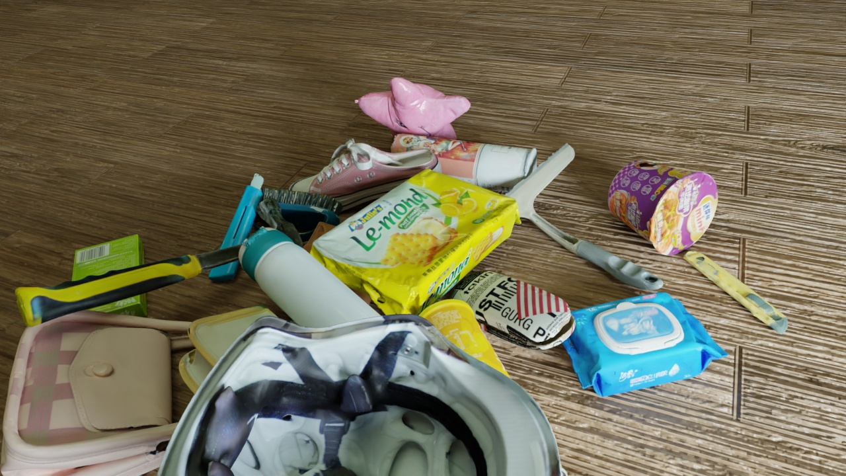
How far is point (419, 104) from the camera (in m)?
0.943
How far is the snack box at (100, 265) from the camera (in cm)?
79.4
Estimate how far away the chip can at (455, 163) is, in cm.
92.3
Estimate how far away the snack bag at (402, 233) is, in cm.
73.9
